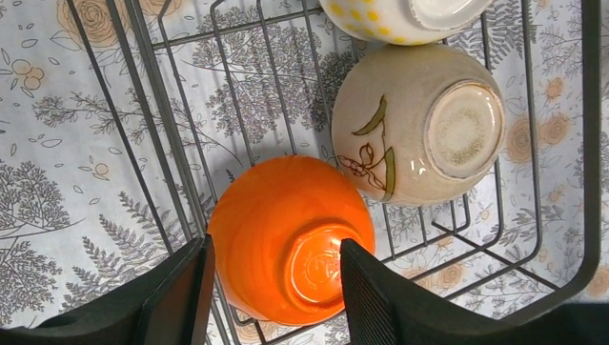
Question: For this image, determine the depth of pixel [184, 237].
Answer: 28.2 cm

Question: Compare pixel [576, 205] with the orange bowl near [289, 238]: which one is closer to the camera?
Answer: The orange bowl near [289, 238]

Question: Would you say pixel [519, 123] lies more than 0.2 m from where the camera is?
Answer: Yes

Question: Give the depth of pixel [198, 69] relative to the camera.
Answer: 26.7 cm

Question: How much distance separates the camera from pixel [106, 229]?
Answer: 26.0 cm

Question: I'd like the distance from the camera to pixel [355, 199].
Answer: 25.8 cm

